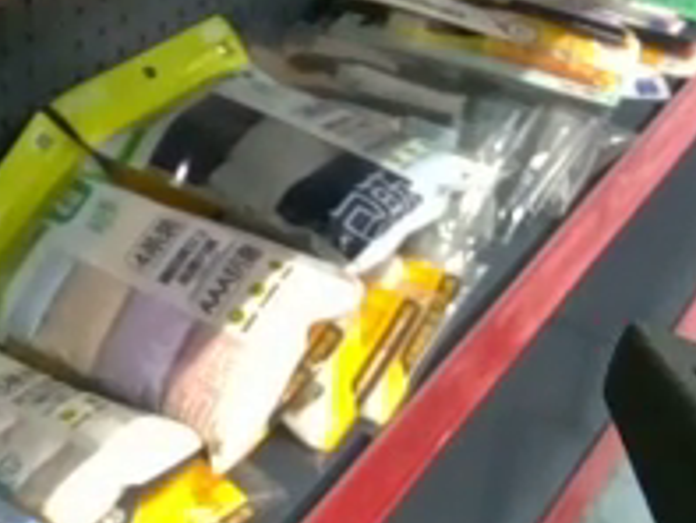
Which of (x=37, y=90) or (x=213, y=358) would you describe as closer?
(x=213, y=358)

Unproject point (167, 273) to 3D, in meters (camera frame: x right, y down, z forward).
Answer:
(-0.100, 0.007, 0.646)

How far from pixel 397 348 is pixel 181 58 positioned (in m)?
0.254

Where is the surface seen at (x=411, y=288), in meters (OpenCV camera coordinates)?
(0.033, 0.017, 0.684)

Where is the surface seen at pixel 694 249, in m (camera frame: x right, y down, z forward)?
(0.385, -0.007, 1.473)

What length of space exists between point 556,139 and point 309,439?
329mm

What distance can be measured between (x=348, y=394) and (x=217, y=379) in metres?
0.083

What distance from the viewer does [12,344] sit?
0.655 metres

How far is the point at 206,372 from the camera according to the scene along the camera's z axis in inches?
24.10

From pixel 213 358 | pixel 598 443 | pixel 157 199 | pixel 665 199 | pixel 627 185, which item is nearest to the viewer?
pixel 213 358

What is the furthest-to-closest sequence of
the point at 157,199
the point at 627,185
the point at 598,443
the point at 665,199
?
the point at 665,199
the point at 598,443
the point at 627,185
the point at 157,199

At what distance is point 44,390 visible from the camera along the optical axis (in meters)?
0.606

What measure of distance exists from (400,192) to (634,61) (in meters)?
0.410

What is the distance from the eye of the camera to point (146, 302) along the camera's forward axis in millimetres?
638

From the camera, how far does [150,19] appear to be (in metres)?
0.834

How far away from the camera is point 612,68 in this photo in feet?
3.293

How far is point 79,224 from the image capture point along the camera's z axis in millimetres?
679

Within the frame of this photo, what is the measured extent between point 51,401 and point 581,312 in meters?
0.862

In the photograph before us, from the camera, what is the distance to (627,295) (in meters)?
1.394

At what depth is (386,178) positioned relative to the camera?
2.244ft

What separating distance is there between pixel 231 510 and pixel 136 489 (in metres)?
0.053

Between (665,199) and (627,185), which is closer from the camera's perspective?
(627,185)

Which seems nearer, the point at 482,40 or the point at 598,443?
the point at 482,40
